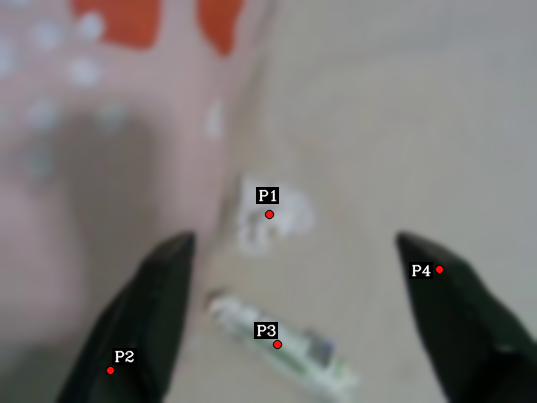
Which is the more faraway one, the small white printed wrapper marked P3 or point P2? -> small white printed wrapper marked P3
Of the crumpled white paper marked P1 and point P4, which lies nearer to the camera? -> point P4
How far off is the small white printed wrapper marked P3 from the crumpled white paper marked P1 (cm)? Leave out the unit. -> 10.1
